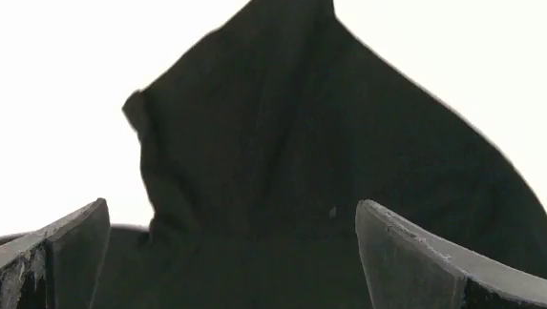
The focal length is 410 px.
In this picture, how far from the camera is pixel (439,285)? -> It's roughly 0.092 m from the lens.
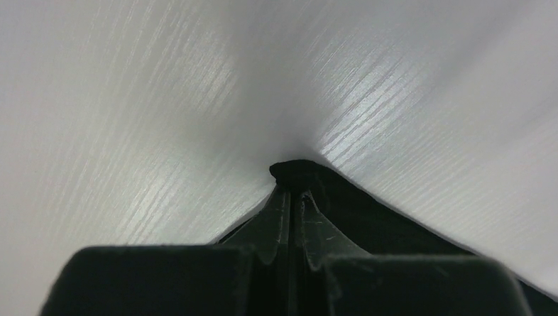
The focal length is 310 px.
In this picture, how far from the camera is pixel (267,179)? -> It's roughly 0.148 m from the lens.
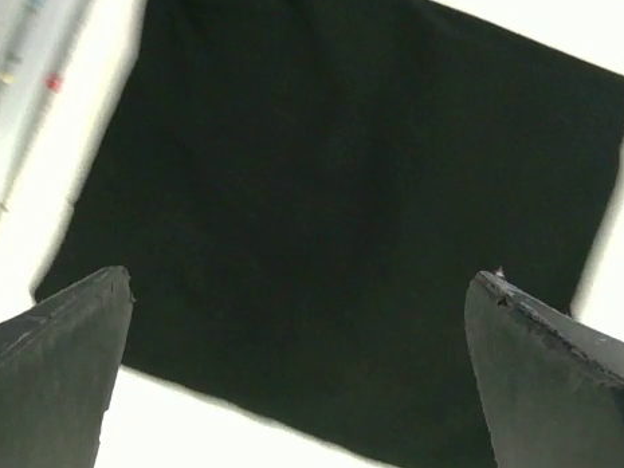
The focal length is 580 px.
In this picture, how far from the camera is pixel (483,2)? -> It's roughly 0.315 m from the lens.
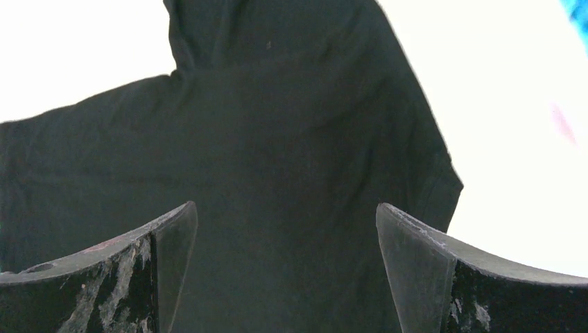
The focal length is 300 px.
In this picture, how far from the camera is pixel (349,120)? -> It's roughly 0.263 m from the lens.
